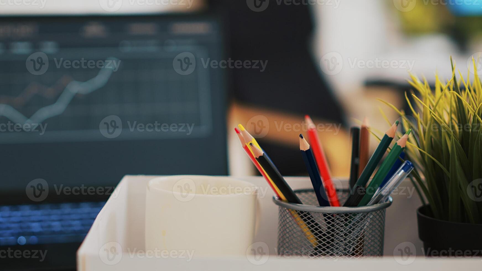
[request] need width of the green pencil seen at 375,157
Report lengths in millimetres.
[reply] around 7 millimetres
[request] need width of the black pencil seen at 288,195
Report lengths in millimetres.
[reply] around 8 millimetres
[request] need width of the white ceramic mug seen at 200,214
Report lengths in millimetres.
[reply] around 81 millimetres
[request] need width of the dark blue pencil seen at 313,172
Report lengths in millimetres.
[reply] around 8 millimetres
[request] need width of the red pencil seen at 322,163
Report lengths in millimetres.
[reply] around 7 millimetres
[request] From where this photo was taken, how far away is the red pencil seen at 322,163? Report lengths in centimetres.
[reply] around 48.1 centimetres
